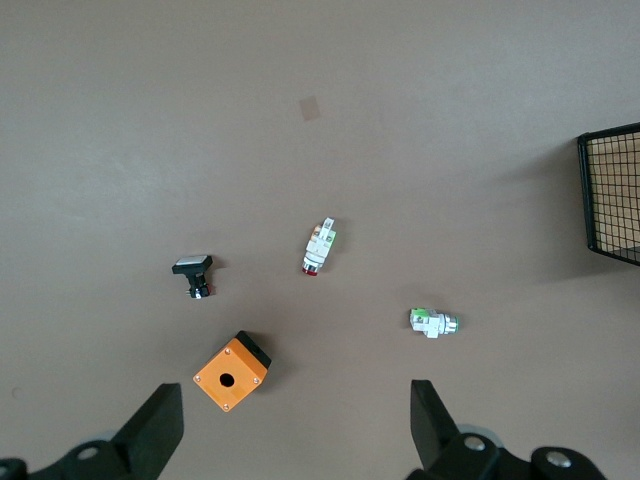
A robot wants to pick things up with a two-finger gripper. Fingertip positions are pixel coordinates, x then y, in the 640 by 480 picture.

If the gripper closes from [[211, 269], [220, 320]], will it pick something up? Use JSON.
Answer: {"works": false, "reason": "finger_hits_object"}

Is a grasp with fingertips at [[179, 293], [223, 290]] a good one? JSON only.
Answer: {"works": true}

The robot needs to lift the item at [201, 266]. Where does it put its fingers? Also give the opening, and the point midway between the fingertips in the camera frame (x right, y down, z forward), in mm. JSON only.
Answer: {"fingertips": [[171, 276], [222, 267]], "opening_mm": 84, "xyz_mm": [-192, 42, 587]}

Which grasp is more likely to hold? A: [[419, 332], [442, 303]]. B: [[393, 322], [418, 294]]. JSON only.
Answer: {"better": "A", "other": "slips"}

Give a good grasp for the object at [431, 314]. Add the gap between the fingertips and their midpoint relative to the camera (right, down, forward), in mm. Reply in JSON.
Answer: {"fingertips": [[430, 343], [432, 295]], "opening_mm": 73, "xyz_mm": [157, 110, 561]}

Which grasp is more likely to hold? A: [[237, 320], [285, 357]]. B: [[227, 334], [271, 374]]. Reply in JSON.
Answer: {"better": "B", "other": "misses"}

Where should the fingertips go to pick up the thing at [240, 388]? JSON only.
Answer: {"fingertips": [[216, 345], [265, 380]]}

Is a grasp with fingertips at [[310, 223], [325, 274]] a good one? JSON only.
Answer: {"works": true}

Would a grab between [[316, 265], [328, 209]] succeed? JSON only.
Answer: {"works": false, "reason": "finger_hits_object"}

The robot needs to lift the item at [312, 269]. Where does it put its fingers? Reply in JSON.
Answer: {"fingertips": [[304, 238], [336, 251]]}

